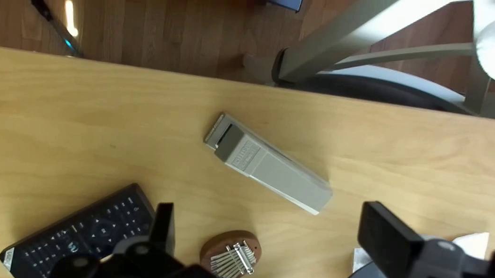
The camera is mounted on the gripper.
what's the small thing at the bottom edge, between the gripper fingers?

It looks like a mini thumb piano, a brown base with metal tines.

i wonder if the stapler near [278, 167] is wider than 1.5 centimetres
True or false?

true

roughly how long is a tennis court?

about 24 m (78 ft)

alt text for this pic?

A gripper's view down onto a light wooden table with a grey stapler-like object in the middle.

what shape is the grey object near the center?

long and roughly rectangular

